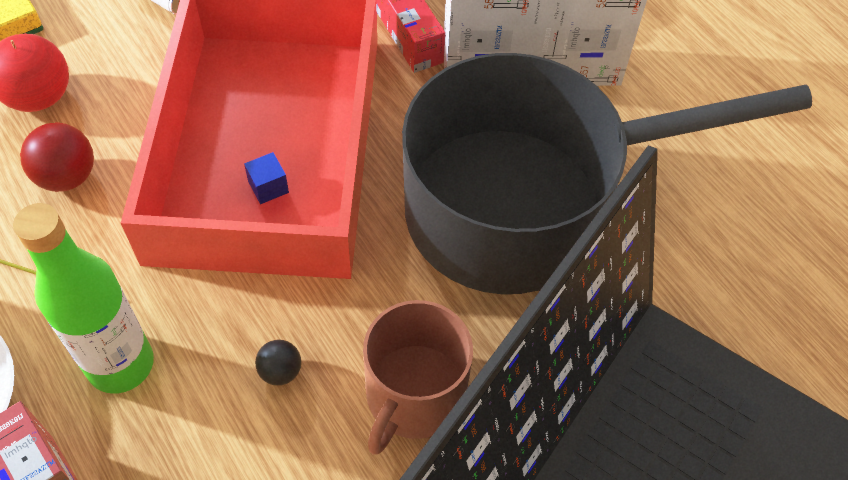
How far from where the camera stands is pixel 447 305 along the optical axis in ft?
2.901

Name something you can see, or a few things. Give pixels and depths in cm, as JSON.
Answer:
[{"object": "ball", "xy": [278, 362], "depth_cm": 80.9}, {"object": "bottle", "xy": [84, 304], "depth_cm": 70.8}]

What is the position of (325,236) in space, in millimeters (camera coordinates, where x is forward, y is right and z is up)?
(834, -86, 3)

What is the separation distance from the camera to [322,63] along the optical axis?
1033 mm

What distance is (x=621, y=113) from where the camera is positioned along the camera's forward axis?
1.010m

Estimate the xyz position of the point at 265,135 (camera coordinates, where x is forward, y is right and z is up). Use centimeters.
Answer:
(97.9, -16.3, 10.8)

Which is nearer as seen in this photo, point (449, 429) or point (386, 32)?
point (449, 429)

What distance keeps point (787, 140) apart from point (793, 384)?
28.0 centimetres

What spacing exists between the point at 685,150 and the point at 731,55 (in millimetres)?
151

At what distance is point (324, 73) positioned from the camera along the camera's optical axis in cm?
102.6

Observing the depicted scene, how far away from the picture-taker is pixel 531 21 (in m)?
0.943

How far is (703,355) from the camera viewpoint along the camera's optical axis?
85.0 centimetres

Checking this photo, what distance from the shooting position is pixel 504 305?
886 mm

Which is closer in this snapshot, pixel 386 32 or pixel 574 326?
pixel 574 326

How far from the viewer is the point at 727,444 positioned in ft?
2.645

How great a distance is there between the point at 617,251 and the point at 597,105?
0.662 feet

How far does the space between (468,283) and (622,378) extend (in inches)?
6.46
